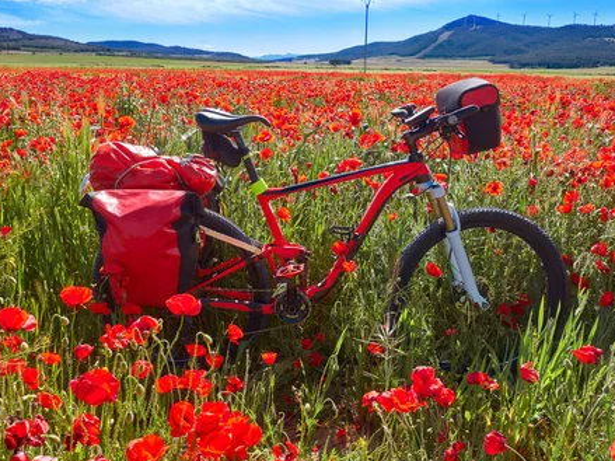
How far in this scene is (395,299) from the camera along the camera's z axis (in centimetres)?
261

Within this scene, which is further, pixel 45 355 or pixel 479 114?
pixel 479 114

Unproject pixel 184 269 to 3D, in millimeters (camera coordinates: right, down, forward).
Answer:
(-514, 163, 2404)

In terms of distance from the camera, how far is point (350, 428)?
2.30 m

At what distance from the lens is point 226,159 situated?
2639 millimetres

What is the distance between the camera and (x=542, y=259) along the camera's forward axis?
2.76 m

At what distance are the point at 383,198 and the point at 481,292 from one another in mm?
751

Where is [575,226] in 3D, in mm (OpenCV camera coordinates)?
(1438, -23, 3135)

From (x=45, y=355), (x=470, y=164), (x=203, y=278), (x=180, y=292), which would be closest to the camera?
(x=45, y=355)

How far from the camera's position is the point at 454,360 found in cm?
243

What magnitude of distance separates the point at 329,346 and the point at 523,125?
2.84 m

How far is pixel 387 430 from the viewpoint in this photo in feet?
4.80

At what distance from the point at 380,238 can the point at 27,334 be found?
1.65 meters

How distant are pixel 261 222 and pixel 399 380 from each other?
124cm

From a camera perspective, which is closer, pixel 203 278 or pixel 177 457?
pixel 177 457

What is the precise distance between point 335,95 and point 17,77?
6938 millimetres

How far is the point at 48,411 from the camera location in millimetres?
1801

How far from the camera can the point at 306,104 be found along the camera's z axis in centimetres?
777

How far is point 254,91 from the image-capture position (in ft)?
28.6

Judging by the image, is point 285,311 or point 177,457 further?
point 285,311

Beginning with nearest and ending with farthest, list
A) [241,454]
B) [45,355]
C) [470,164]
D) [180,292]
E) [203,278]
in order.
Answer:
[241,454]
[45,355]
[180,292]
[203,278]
[470,164]

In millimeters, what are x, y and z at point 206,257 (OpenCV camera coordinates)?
(-512, 135, 2929)

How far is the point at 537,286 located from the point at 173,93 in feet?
19.5
